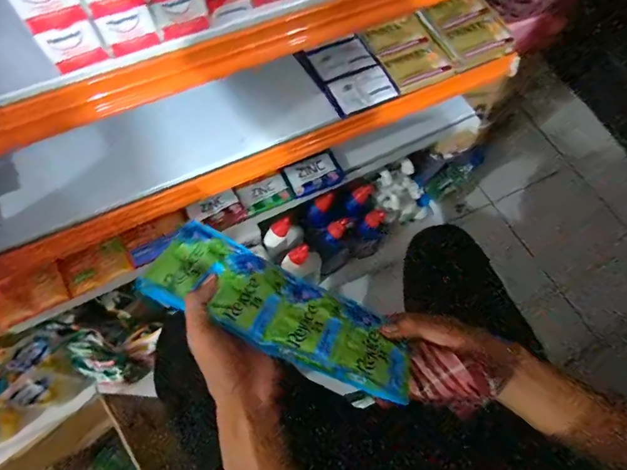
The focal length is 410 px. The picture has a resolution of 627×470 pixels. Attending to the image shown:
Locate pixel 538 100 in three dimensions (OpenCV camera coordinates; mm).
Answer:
(472, -283, 888)

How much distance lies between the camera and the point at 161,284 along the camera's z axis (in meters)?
0.376

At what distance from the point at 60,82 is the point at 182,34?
11.3cm

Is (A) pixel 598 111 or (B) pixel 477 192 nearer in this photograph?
(A) pixel 598 111

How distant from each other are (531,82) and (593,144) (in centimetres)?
20.9

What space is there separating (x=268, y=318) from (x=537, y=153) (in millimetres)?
884

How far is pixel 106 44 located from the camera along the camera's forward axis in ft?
1.088

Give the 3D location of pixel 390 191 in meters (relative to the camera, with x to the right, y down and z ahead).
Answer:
(0.162, -0.092, 0.883)

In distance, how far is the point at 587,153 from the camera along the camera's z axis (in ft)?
3.097

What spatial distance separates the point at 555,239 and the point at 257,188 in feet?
2.832

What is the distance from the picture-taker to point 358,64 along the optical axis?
60.9 cm

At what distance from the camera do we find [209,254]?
41.2cm

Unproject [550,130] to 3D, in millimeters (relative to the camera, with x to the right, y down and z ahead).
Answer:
(530, -234, 950)

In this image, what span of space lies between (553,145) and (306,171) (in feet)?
2.063

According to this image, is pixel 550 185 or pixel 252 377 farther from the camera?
pixel 550 185

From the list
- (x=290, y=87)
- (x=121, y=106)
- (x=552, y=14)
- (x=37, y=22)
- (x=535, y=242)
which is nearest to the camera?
(x=37, y=22)

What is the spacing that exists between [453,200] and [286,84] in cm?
75.0

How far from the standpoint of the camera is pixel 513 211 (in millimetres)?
1146

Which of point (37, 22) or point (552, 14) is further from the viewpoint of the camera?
point (552, 14)

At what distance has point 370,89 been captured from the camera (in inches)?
23.52

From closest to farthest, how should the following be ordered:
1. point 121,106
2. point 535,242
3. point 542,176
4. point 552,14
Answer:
point 121,106 < point 552,14 < point 542,176 < point 535,242

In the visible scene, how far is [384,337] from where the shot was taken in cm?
39.9

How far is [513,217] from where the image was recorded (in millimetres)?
1157
